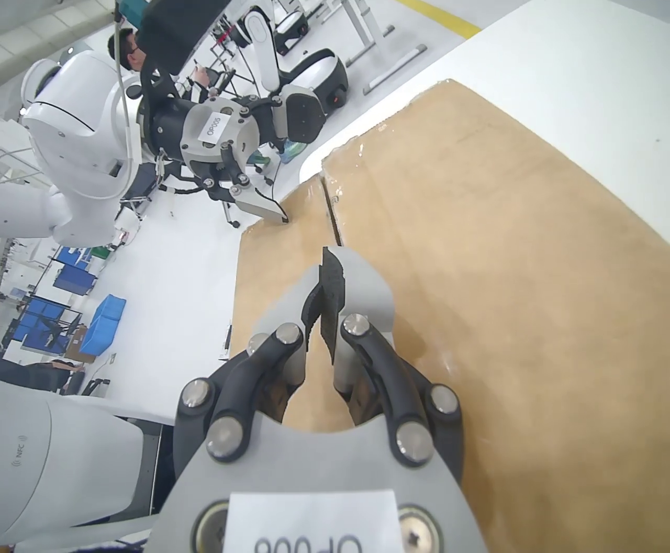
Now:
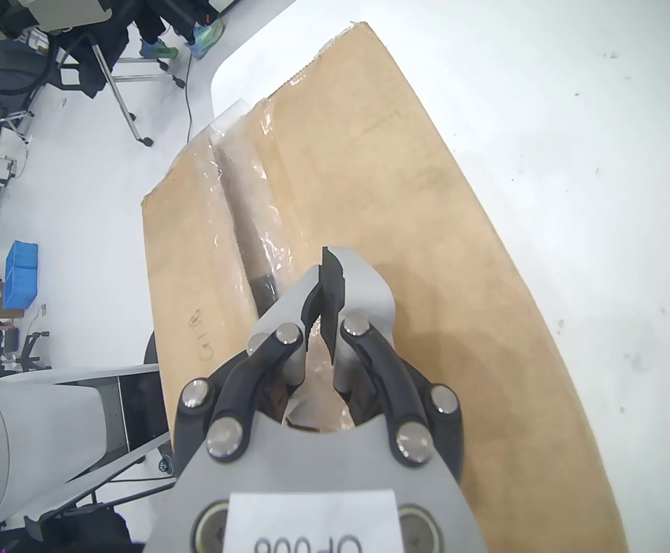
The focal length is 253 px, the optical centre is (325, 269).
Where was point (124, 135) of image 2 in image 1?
[219, 219]
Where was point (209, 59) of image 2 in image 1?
[294, 164]
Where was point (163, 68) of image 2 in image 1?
[257, 171]
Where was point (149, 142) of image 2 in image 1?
[237, 225]
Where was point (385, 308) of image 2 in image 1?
moved
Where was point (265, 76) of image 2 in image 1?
hidden
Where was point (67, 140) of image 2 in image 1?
[174, 220]
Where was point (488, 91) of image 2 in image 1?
[561, 146]
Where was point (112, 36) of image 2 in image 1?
hidden
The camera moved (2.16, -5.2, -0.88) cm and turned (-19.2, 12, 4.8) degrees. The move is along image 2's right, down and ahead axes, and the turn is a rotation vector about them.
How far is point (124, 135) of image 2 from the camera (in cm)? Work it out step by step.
In image 1: (219, 219)
Lens distortion: too large to triangulate
Depth ≈ 176.6 cm
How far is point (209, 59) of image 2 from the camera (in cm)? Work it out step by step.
In image 1: (294, 164)
Lens distortion: too large to triangulate
Depth ≈ 143.7 cm
